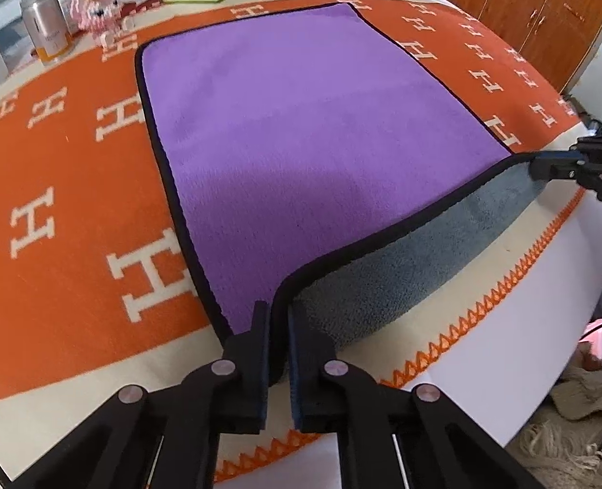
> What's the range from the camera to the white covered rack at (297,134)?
The camera can't see the white covered rack from here.
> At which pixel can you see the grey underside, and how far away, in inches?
(399,275), 5.8 inches
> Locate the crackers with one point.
I can't spot any crackers.
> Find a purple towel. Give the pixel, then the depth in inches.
(303,134), 7.9 inches
